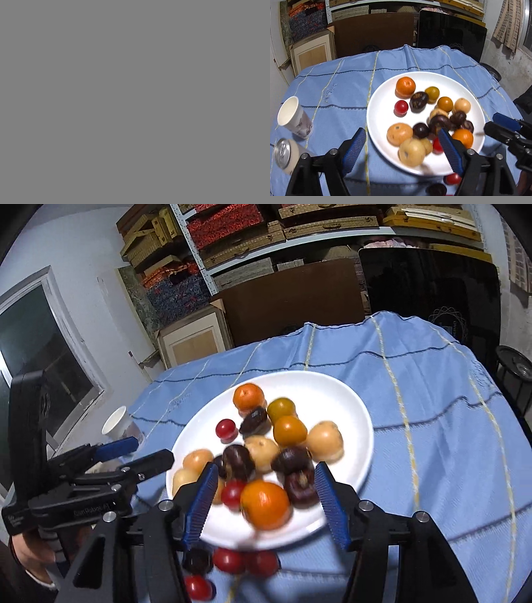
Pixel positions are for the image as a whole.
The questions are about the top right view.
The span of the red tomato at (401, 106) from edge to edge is 28 millimetres.
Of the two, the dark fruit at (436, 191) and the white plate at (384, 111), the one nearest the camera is the dark fruit.
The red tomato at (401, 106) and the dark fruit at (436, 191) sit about 169 millimetres from each other.
